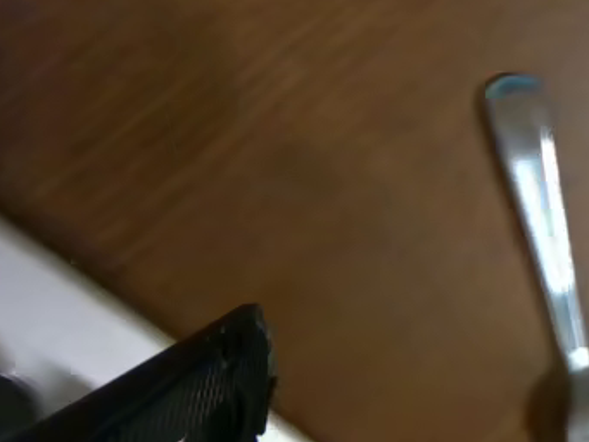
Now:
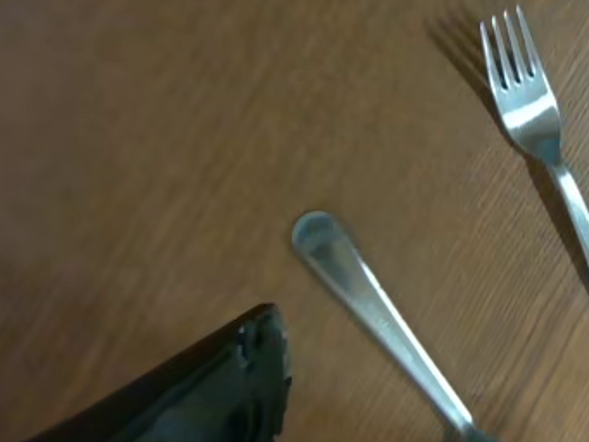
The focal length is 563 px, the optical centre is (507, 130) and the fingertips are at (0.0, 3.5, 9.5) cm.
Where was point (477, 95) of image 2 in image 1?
out of view
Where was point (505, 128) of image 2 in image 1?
out of view
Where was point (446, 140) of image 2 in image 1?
out of view
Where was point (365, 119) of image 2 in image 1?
out of view
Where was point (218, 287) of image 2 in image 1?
[380, 120]
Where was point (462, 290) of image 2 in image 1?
out of view
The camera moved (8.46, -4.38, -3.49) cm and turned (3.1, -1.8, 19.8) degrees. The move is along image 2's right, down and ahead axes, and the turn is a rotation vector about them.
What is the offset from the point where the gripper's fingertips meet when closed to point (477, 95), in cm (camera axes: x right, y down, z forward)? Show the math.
Same point in image 1: out of view, so can't triangulate
Estimated depth ~ 24.8 cm
Right of the camera = (x - centre x) * depth / focal length = (477 - 507) * 24.8 / 563 = -1.3 cm
Down from the camera = (y - centre y) * depth / focal length = (95 - 130) * 24.8 / 563 = -1.5 cm
Offset = (right, down, depth) - fingertips = (-1.3, -1.5, 24.8) - (0.0, 3.5, 9.5) = (-1.3, -5.0, 15.3) cm
If I closed now, would that point be between the fingertips? no
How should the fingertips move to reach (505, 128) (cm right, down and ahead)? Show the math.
Same point in image 1: out of view, so can't triangulate
Estimated depth ~ 25.1 cm
Right of the camera = (x - centre x) * depth / focal length = (505 - 507) * 25.1 / 563 = -0.1 cm
Down from the camera = (y - centre y) * depth / focal length = (128 - 130) * 25.1 / 563 = -0.1 cm
Offset = (right, down, depth) - fingertips = (-0.1, -0.1, 25.1) - (0.0, 3.5, 9.5) = (-0.1, -3.6, 15.6) cm
If I closed now, would that point be between the fingertips? no
